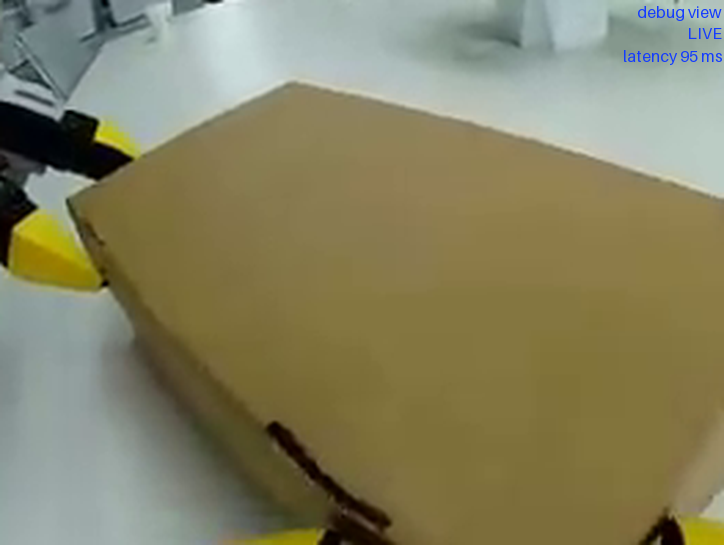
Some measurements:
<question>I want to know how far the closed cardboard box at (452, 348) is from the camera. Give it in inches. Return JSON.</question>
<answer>{"answer_in": 5.4}</answer>
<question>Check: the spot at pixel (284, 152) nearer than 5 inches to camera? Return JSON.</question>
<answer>{"answer": false}</answer>
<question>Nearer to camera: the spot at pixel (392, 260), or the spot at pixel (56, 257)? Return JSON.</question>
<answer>{"answer": "spot at pixel (392, 260)"}</answer>
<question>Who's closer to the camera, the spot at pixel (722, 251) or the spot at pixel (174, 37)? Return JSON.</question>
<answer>{"answer": "spot at pixel (722, 251)"}</answer>
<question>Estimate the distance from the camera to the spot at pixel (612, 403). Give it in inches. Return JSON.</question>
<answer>{"answer_in": 4.4}</answer>
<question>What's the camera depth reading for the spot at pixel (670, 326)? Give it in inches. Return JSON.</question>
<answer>{"answer_in": 4.9}</answer>
